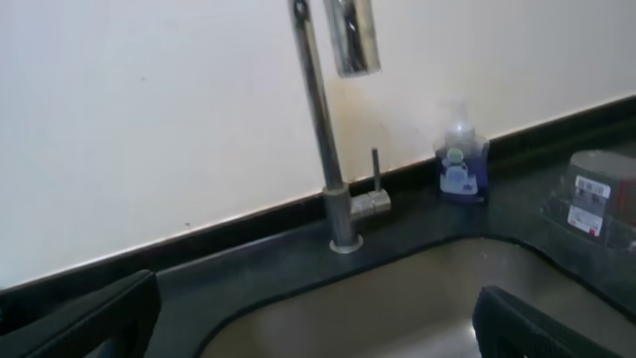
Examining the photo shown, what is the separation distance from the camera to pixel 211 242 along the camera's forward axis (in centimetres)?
52.7

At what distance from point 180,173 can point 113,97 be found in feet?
0.439

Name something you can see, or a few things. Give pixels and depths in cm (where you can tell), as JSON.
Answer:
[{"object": "tall chrome tap", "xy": [326, 139], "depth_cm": 41.9}, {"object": "clear plastic container", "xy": [596, 199]}, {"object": "blue soap dispenser", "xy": [462, 158], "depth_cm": 50.5}]

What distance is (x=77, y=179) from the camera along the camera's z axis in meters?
0.459

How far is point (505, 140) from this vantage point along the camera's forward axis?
605mm

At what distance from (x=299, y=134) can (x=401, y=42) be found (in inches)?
8.73

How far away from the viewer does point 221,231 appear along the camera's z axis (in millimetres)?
524

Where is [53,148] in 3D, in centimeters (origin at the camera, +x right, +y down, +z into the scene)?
(-35.8, -4.6, 43.9)

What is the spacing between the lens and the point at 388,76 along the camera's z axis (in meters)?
0.534

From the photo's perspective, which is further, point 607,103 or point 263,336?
point 607,103

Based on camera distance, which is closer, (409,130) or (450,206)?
(450,206)

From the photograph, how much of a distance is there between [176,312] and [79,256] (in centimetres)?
19.2

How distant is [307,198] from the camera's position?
1.796 ft

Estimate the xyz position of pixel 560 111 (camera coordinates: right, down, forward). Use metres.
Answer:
(0.490, -0.141, 0.647)

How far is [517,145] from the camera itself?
0.613 m

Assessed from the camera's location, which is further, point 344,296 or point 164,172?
point 164,172

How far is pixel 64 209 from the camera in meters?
0.467

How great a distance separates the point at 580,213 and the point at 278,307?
1.308 ft
